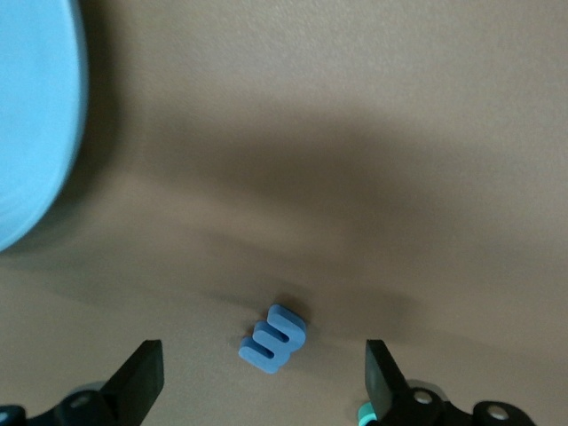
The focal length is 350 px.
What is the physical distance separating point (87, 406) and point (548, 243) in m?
0.192

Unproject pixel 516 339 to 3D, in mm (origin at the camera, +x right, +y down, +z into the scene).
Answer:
(119, 63, 175)

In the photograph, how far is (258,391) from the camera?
203 mm

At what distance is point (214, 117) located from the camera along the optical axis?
14.6 centimetres

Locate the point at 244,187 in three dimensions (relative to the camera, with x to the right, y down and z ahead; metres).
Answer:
(-0.019, -0.013, 0.156)

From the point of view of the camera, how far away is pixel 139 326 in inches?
7.53

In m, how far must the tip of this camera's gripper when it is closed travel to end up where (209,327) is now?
0.040

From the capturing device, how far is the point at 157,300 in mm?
184

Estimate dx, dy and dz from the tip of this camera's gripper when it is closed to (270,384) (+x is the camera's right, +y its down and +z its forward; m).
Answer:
(0.001, 0.036, 0.036)

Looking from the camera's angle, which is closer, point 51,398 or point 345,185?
point 345,185

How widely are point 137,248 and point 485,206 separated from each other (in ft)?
0.545

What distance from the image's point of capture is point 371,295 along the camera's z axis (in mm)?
172

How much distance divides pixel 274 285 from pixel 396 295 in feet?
0.200

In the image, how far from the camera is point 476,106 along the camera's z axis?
13.7 cm

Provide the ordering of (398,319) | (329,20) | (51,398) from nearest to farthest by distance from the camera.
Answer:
(329,20) < (398,319) < (51,398)

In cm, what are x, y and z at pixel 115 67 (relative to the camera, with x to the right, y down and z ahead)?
(-7.0, -6.2, 14.0)

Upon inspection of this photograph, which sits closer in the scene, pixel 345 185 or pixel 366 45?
pixel 366 45

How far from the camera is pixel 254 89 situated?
141 mm

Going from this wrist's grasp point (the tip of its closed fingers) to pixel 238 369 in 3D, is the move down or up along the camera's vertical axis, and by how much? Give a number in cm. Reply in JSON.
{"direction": "down", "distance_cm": 2.6}

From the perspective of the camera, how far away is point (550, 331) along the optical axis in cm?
17.2

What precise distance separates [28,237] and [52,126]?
7.2cm

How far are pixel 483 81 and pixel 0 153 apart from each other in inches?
8.02

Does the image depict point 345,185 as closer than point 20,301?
Yes

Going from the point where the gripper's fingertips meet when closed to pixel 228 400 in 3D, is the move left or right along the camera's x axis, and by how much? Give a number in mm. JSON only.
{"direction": "left", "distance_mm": 25}

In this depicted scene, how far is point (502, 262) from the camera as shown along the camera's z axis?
0.160 m

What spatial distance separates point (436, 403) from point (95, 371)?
197mm

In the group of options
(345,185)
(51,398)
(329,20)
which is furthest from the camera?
(51,398)
